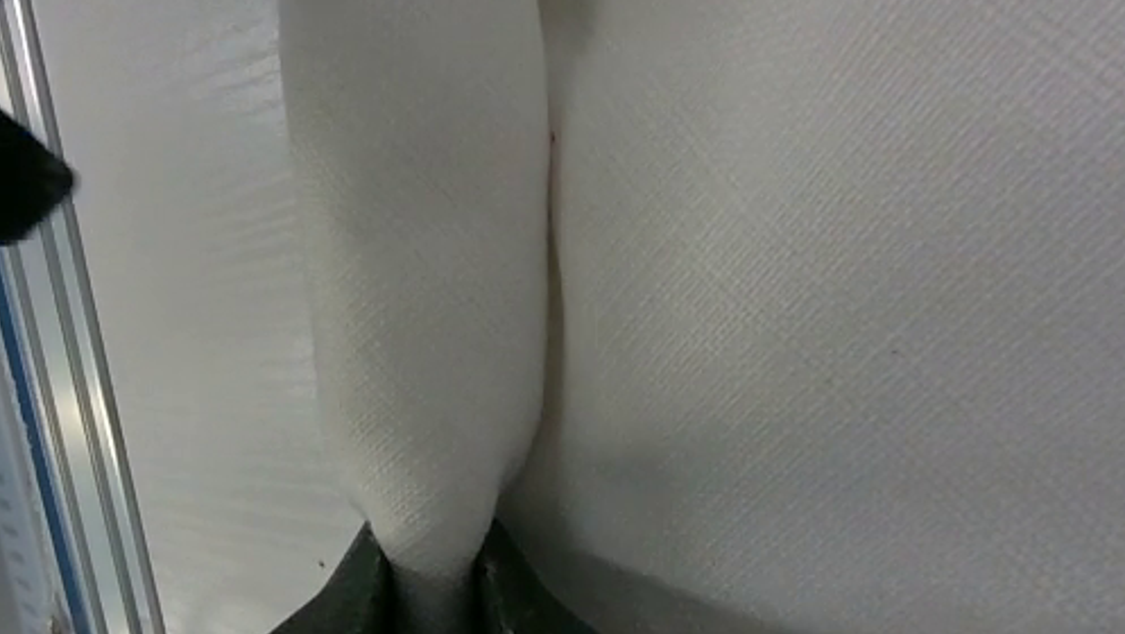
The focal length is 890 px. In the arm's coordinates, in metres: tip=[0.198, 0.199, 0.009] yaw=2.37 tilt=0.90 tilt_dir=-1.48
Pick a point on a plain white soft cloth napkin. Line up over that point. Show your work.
Plain white soft cloth napkin: pixel (856, 324)
Spot straight below the gripper: (469, 531)
Error right in the image: about 0.060 m
Error up in the image: about 0.046 m
Image right, in the arm's axes = (cos(yaw), sin(yaw)) = (cos(2.37), sin(2.37)) = (-0.717, 0.697)
Image up, in the arm's axes = (-sin(yaw), cos(yaw)) = (-0.697, -0.717)
Move = error right * image right + error up * image up = 0.060 * (-0.717, 0.697) + 0.046 * (-0.697, -0.717) = (-0.075, 0.009) m
Target = tip + move = (0.198, 0.199) + (-0.075, 0.009) = (0.123, 0.208) m
Length of the move = sqrt((-0.075)^2 + 0.009^2) = 0.076 m
Lined up before the move (within 0.02 m)? 0.076 >= 0.02, so no
